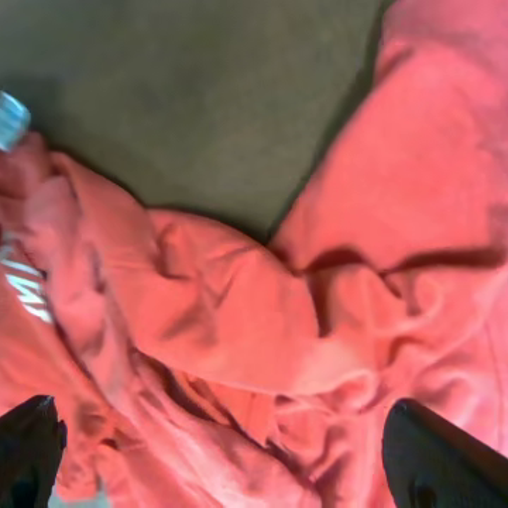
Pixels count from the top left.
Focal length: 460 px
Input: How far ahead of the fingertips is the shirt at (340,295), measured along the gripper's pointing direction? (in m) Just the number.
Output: 0.158
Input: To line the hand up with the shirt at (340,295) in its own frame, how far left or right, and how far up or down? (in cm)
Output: right 6.7; down 6.1
